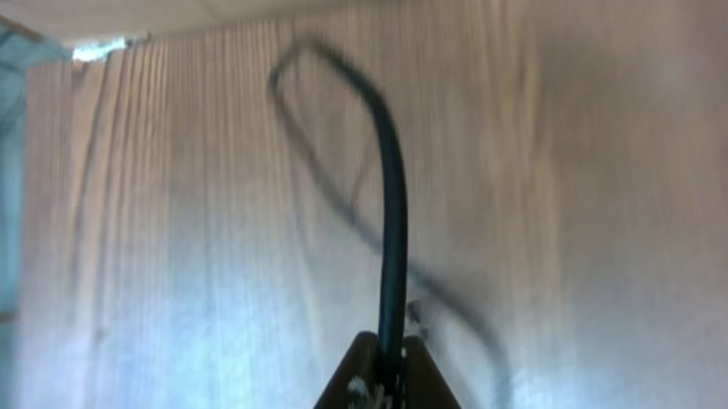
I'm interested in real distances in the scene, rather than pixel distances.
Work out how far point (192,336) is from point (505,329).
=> 228 millimeters.
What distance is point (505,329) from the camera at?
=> 304 millimeters.
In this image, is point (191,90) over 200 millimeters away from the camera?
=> Yep.
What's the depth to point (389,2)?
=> 347 millimeters.
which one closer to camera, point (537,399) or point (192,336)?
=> Point (537,399).
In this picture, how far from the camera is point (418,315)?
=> 320 millimeters.
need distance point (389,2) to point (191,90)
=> 172 millimeters.
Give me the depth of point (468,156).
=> 321 millimeters.
